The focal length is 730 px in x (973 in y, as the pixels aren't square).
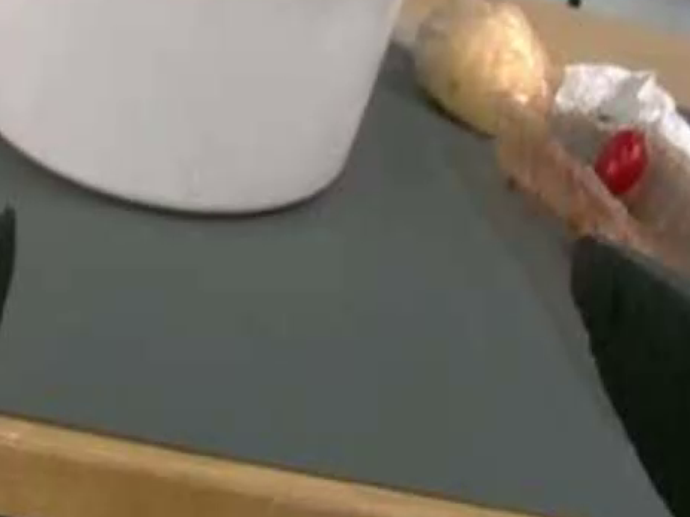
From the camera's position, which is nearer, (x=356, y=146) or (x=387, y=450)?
(x=387, y=450)

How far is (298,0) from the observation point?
26.8cm

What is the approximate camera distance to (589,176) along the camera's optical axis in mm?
348

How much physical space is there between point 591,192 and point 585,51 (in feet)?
1.192

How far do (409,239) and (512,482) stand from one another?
0.388 ft

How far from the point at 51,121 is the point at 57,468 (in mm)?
123

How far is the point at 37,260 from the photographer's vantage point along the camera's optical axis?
25.3cm

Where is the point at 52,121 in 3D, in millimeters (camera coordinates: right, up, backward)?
(-118, 42, -279)

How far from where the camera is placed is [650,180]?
1.366 ft

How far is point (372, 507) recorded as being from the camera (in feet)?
0.717

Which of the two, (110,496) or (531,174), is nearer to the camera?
(110,496)

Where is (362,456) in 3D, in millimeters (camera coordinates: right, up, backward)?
(5, -47, -230)

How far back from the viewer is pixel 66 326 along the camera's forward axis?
23.2 centimetres

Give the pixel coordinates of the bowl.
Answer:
(176,18)

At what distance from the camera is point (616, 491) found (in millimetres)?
251

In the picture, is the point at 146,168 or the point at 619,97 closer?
the point at 146,168

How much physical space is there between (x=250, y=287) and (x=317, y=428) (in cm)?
6.2

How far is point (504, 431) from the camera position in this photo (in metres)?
0.258
